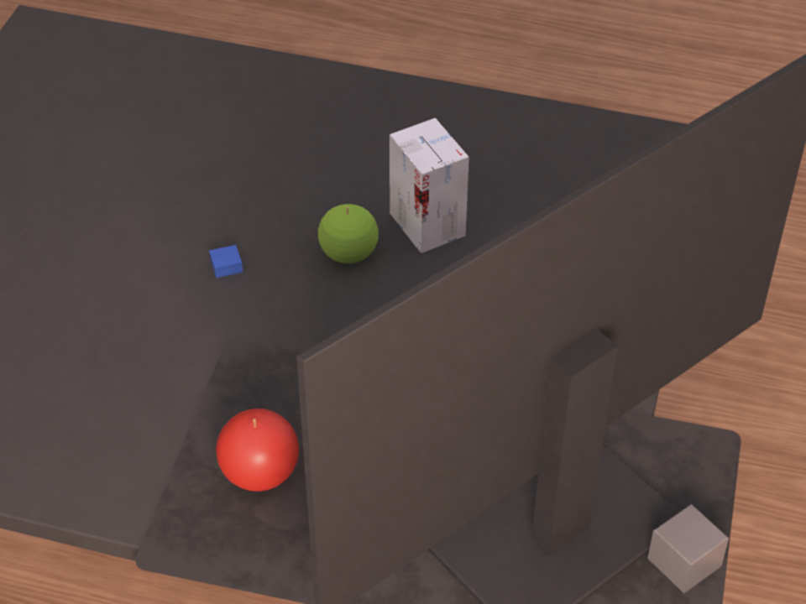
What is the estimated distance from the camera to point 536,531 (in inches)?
60.09

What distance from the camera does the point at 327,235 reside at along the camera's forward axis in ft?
5.83

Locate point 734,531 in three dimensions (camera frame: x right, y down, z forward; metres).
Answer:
(0.504, 0.349, 2.406)

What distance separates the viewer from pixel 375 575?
1.37 metres

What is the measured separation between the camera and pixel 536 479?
159.3 centimetres

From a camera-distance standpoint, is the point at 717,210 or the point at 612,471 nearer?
the point at 717,210

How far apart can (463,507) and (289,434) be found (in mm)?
236

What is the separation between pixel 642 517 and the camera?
1.56 m

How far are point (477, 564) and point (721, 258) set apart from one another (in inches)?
14.73

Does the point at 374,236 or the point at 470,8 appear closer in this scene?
the point at 374,236

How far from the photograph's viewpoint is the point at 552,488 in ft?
4.78

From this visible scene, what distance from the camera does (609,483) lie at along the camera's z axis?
158.9 cm

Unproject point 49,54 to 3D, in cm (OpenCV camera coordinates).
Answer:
(-46.3, -32.5, 207.3)

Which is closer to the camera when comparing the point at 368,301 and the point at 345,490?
the point at 345,490

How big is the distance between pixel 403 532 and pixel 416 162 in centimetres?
52.4

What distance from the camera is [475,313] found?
122.0 cm

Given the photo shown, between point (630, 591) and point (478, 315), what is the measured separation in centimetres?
42.6
